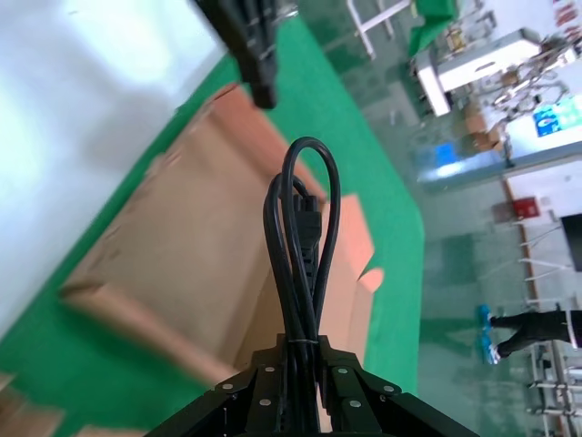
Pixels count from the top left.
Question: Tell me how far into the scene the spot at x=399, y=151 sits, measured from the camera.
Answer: 3644 mm

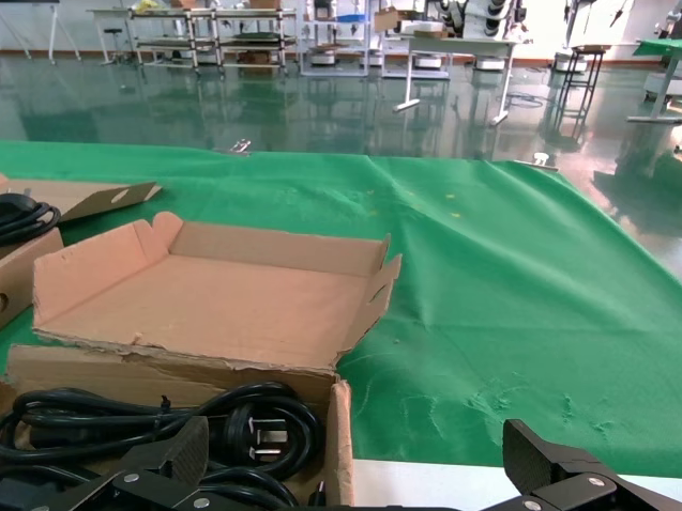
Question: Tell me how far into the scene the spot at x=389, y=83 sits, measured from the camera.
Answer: 4331 mm

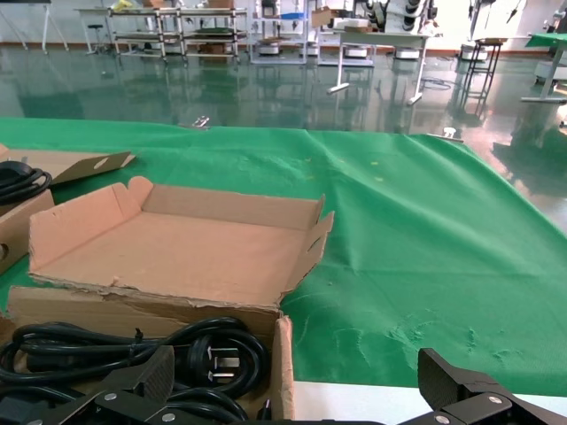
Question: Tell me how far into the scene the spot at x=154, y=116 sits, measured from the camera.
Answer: 3194 mm

